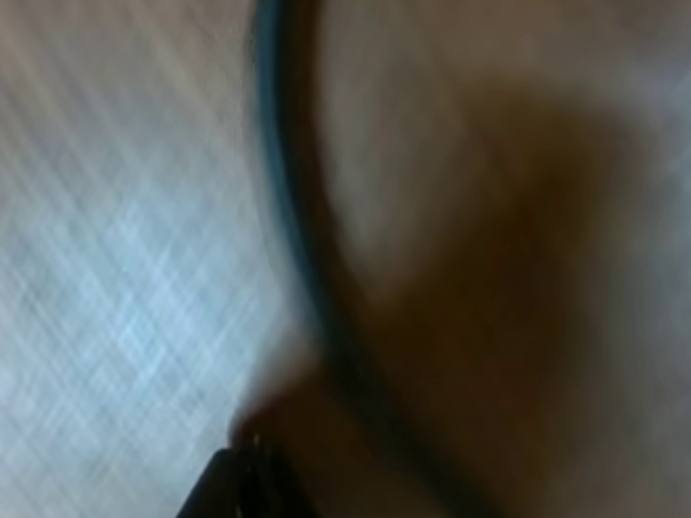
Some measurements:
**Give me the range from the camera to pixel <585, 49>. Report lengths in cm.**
Close to 6.8 cm.

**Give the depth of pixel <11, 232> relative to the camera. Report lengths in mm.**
Roughly 86 mm from the viewpoint.

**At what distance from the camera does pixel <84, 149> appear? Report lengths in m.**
Depth: 0.080 m.

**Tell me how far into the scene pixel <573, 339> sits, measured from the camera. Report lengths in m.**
Close to 0.080 m.

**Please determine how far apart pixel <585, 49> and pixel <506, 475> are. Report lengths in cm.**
Somewhere around 5.2 cm.

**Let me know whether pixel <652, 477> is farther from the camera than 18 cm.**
no

